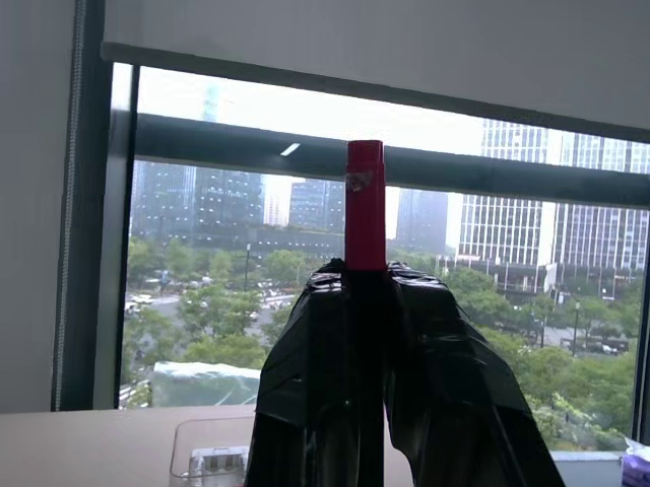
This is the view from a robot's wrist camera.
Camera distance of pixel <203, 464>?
roughly 41.9 centimetres
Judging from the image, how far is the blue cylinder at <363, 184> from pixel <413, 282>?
I can't see the blue cylinder here.
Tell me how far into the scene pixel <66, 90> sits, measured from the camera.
roughly 61.0 centimetres
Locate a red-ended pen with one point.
<364, 204>
